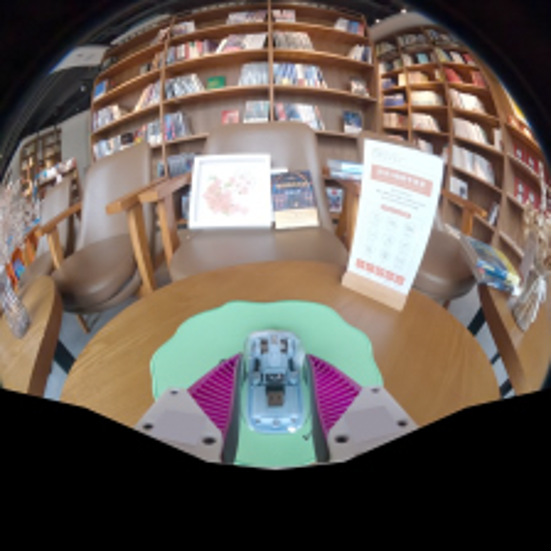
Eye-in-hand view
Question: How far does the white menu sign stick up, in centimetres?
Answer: 21.0 cm

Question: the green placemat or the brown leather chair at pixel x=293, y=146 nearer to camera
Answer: The green placemat

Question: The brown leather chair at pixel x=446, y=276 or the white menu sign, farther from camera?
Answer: The brown leather chair

